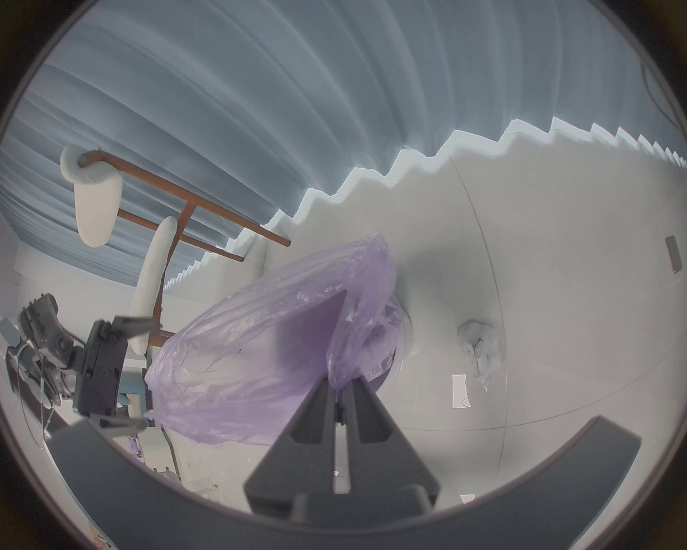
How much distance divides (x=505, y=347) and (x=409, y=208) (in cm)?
40.8

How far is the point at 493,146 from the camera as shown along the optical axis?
1.219 feet

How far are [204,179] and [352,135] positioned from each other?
532 mm

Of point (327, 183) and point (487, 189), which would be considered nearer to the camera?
point (487, 189)

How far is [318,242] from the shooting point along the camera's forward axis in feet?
2.08

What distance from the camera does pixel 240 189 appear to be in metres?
0.62

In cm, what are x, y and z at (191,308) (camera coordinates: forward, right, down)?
(109.6, -108.2, 22.9)

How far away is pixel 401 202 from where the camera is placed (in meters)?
0.50

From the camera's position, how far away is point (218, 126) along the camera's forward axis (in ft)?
1.17

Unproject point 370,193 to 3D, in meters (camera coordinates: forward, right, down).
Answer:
(0.568, 0.089, -0.266)

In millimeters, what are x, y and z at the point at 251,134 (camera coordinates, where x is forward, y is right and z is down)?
(423, -263, -407)

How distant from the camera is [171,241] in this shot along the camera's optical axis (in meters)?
0.35

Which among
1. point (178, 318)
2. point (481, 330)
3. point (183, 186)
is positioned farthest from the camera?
point (178, 318)

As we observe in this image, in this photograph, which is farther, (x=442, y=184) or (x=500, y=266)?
(x=442, y=184)

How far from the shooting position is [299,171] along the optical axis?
22.05 inches

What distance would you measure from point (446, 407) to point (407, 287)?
0.926ft

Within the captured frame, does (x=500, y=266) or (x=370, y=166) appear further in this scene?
(x=370, y=166)

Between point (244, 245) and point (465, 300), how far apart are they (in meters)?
0.95

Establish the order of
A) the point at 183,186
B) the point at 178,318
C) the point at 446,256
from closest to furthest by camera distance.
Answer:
the point at 446,256 < the point at 183,186 < the point at 178,318

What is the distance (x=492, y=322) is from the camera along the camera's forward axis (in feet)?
1.00

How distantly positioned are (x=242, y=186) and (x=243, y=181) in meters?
0.15

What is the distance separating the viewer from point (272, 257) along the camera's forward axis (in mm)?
743

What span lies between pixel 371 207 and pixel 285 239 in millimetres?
342
